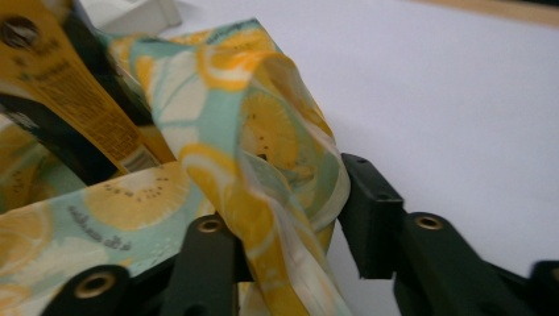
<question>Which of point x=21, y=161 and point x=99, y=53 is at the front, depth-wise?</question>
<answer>point x=99, y=53</answer>
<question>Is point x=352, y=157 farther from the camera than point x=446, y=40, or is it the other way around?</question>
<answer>point x=446, y=40</answer>
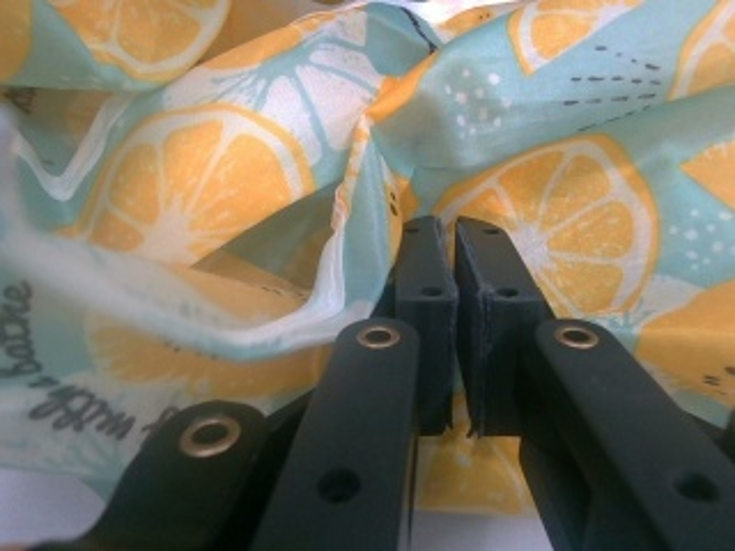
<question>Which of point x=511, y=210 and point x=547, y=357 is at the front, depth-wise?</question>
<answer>point x=547, y=357</answer>
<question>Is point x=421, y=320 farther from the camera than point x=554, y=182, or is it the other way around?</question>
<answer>point x=554, y=182</answer>
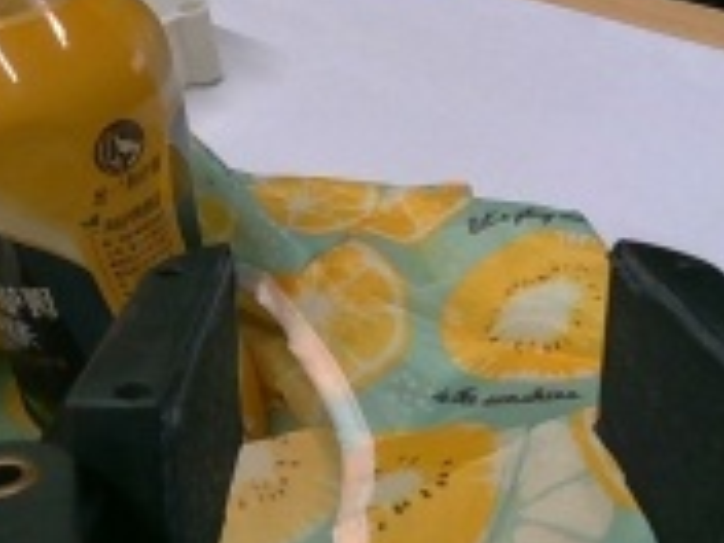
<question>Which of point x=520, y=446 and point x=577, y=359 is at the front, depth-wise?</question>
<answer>point x=520, y=446</answer>
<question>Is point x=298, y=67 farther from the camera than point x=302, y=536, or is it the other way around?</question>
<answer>point x=298, y=67</answer>
